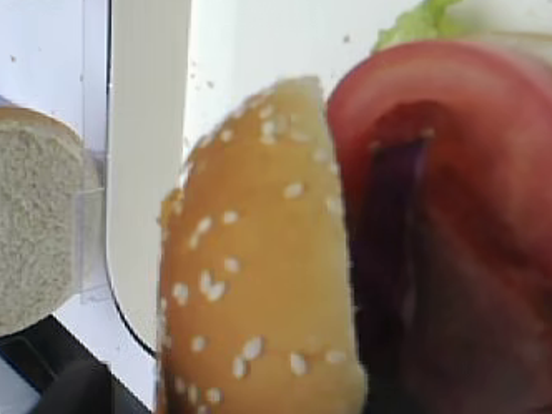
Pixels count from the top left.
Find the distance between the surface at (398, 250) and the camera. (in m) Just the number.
0.149
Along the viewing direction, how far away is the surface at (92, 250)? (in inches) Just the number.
12.3
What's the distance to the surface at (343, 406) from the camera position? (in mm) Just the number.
97
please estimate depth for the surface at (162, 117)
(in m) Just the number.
0.265
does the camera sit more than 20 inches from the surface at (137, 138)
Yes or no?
no
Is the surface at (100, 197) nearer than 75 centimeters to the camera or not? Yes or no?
yes
